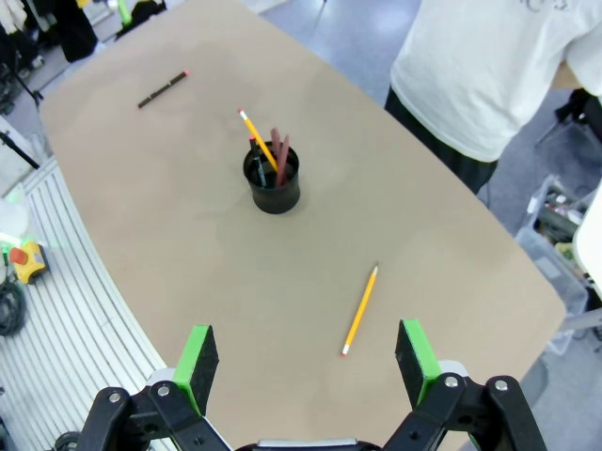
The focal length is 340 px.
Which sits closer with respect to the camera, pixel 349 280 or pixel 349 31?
pixel 349 280

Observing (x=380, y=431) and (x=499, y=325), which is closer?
(x=380, y=431)

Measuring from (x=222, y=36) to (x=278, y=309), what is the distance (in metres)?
0.64

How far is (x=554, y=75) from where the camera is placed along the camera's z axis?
49.1cm

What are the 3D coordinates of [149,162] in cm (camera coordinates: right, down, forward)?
(-29.5, -14.1, 61.1)

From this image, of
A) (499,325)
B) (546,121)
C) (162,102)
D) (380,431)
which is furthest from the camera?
(546,121)

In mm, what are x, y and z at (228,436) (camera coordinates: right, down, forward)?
(-114, 315, 462)

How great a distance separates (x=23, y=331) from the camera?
2.084ft

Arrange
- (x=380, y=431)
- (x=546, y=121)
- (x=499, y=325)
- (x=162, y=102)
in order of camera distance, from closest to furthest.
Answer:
(x=380, y=431)
(x=499, y=325)
(x=162, y=102)
(x=546, y=121)

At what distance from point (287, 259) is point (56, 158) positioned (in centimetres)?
57.6

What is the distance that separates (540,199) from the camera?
1372 millimetres

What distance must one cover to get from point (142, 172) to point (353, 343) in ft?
1.61

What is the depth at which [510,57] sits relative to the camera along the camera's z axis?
483mm

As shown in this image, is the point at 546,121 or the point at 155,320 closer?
the point at 155,320

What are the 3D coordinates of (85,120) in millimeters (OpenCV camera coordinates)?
(-499, -263, 650)

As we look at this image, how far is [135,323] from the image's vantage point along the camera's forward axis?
0.65 m

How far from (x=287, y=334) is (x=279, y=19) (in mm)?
2224

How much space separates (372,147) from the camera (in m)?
0.61

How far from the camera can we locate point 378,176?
591 millimetres

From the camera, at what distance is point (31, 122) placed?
174.6 cm

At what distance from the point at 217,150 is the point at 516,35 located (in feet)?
1.95

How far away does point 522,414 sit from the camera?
0.07 meters

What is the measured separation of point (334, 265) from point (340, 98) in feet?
1.11
